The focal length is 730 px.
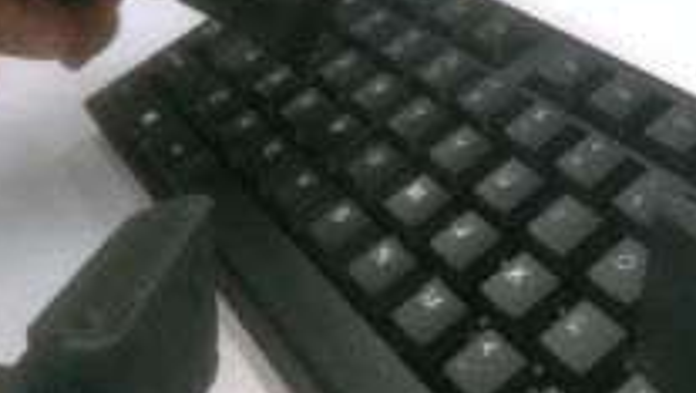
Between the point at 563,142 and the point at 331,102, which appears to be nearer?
the point at 563,142

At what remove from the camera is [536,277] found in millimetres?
165

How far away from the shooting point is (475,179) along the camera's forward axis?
0.631ft

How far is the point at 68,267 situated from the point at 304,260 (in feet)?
0.307

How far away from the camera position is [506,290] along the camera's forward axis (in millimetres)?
165

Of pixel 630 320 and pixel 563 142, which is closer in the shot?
pixel 630 320

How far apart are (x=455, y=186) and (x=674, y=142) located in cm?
5.5

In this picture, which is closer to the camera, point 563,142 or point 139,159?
point 563,142

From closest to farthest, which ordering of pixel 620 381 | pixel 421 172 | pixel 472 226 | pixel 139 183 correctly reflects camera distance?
pixel 620 381, pixel 472 226, pixel 421 172, pixel 139 183

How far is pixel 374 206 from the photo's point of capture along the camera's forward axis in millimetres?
198

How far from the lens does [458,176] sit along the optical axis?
0.192 meters

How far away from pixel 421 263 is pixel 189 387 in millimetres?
101

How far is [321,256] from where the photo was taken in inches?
7.59

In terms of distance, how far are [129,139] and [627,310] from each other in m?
0.170

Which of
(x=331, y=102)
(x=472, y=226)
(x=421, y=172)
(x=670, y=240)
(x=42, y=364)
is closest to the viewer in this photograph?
(x=42, y=364)

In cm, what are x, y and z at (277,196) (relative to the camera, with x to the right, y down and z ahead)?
(-2.0, 0.0, 20.6)

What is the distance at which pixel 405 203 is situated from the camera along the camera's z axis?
0.190 m

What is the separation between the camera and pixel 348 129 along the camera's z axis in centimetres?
21.5

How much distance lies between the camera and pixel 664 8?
0.245 metres

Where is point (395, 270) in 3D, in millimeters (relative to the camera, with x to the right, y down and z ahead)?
(12, 18, 178)

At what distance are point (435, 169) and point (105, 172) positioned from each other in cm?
13.1

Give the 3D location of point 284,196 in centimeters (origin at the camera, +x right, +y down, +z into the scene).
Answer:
(-1.8, 0.0, 20.5)

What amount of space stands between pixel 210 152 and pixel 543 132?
0.337 ft
